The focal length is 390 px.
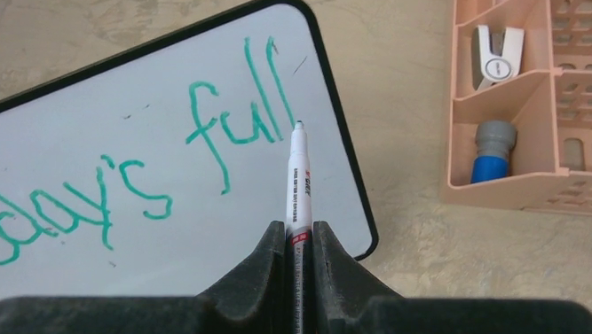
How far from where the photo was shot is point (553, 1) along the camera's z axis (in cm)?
31.8

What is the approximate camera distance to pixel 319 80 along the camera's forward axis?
0.22 metres

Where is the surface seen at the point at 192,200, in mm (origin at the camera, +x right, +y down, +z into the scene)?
(-69, 23, 256)

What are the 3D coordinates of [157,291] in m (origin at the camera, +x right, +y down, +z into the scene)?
(-0.108, 0.097, 0.297)

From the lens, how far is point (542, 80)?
0.29m

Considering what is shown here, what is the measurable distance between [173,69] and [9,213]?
143mm

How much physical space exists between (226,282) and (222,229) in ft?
0.63

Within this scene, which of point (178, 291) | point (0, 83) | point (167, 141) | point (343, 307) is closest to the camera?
point (343, 307)

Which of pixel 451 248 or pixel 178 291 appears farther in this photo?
pixel 451 248

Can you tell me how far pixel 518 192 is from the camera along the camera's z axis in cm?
28.9

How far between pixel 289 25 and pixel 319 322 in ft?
0.53

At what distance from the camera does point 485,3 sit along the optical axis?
15.06 inches

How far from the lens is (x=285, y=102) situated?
0.747ft

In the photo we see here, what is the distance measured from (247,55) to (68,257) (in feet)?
0.62

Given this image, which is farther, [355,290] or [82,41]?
[82,41]

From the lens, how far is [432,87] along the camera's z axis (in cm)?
38.8

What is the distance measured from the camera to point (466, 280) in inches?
12.44

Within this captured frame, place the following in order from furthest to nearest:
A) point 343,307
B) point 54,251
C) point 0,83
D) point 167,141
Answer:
point 0,83, point 54,251, point 167,141, point 343,307

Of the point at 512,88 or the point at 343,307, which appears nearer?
the point at 343,307

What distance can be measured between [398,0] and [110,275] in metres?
0.40

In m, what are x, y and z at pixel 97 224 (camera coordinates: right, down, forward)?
(-0.132, 0.039, 0.256)

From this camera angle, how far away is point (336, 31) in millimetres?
433

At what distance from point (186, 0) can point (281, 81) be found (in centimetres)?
33.2
